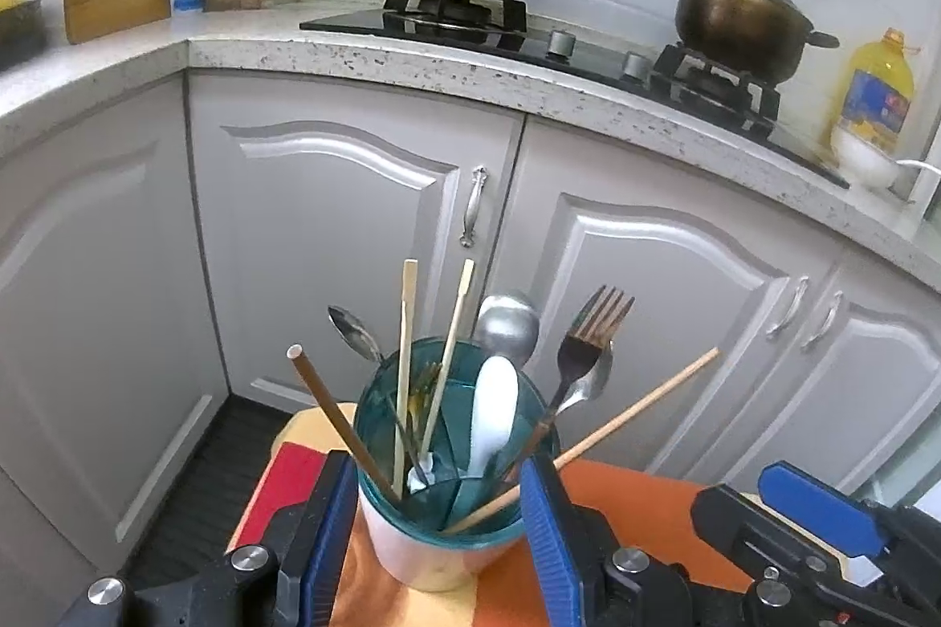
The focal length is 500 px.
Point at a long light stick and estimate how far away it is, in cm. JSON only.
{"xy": [613, 424], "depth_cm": 25.0}
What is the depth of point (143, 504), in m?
0.708
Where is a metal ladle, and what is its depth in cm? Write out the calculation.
Location: (508, 323)
Endpoints: (479, 314), (537, 340)
Size in the image = √((537 - 479)² + (340 - 314)²) = 64 px
Actual size ≈ 3.9 cm
Distance from the camera = focal length · actual size / size in the image = 500 · 3.9 / 64 = 30.5 cm
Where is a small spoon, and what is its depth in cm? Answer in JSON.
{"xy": [356, 332], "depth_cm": 27.7}
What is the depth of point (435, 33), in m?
0.556
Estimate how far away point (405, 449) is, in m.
0.307
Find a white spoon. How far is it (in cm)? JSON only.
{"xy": [495, 405], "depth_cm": 28.0}
